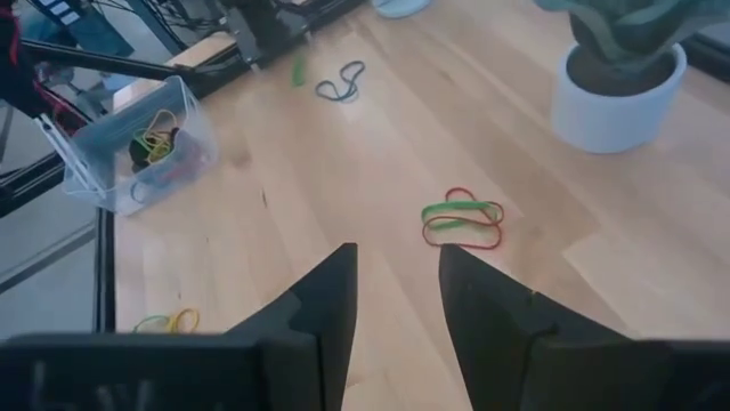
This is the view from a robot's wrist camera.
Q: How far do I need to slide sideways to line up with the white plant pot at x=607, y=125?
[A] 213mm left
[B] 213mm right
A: B
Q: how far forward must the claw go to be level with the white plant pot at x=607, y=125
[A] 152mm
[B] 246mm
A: B
